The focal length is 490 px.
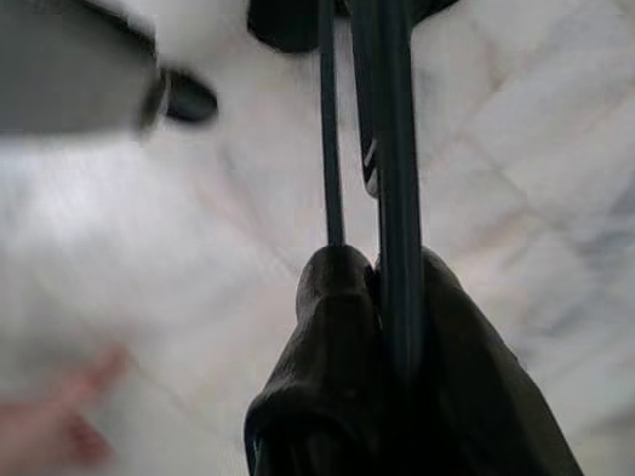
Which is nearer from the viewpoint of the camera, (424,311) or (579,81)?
(424,311)

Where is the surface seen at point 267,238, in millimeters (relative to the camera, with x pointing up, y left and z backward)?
(0, 73, -692)

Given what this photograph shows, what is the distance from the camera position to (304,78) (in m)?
0.64

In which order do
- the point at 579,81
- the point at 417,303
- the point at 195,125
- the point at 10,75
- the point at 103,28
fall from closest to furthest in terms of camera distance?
the point at 417,303
the point at 10,75
the point at 103,28
the point at 195,125
the point at 579,81

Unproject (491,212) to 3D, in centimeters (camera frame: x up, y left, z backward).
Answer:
(3.9, -26.5, -75.0)

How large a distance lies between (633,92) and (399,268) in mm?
845

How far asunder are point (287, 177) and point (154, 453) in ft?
1.70

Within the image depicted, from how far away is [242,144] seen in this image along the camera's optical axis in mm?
647

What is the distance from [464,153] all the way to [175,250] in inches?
17.38

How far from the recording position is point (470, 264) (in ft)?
2.53

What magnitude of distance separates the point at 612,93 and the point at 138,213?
714mm

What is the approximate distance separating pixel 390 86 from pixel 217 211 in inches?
24.44

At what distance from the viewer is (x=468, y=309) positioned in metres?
0.07

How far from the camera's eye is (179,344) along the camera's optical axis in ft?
2.36

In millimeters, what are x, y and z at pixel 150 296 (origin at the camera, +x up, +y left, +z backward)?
(-84, 241, -686)

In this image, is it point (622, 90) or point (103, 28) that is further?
point (622, 90)

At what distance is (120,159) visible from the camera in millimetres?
622

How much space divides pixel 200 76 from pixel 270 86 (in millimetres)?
92

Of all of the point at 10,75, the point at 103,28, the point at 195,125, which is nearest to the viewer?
the point at 10,75

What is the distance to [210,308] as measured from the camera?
0.71 metres

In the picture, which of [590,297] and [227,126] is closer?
[227,126]

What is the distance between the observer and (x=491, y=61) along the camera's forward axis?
0.68m

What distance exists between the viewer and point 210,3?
0.58m
